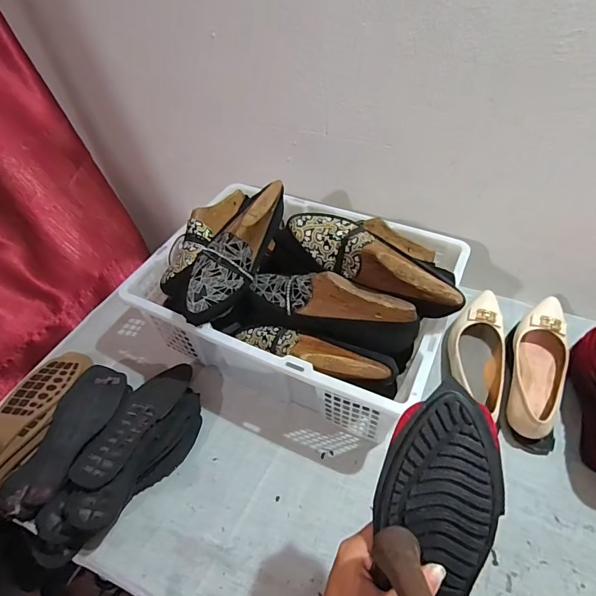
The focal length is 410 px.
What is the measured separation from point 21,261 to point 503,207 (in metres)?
0.908

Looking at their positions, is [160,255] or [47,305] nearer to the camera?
[160,255]

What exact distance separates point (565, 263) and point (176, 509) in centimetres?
73.9

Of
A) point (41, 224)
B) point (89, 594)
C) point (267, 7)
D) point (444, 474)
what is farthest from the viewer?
point (89, 594)

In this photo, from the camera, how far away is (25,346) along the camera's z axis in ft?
2.654

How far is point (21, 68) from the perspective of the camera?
30.96 inches

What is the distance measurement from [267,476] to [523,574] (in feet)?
1.111

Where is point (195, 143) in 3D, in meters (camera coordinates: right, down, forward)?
(-0.221, -0.331, 0.872)

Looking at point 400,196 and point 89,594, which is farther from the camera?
point 89,594

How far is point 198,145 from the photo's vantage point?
87.1 centimetres

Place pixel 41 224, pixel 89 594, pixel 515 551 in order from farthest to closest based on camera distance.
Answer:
pixel 89 594 → pixel 41 224 → pixel 515 551

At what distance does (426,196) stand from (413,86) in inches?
7.30

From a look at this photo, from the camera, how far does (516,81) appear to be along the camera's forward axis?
23.04 inches

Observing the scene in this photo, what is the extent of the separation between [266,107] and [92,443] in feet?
2.076

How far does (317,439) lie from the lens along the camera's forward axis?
63.9 centimetres

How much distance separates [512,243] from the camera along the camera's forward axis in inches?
28.88

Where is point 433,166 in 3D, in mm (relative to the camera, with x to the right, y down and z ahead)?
(231, -225, 714)

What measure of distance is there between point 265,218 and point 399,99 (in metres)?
0.294

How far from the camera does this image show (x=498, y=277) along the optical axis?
2.585ft

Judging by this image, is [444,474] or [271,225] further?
[271,225]

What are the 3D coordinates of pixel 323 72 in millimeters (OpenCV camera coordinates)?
(41, -373, 682)

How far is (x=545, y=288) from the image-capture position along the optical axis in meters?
0.774

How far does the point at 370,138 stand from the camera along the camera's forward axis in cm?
72.2
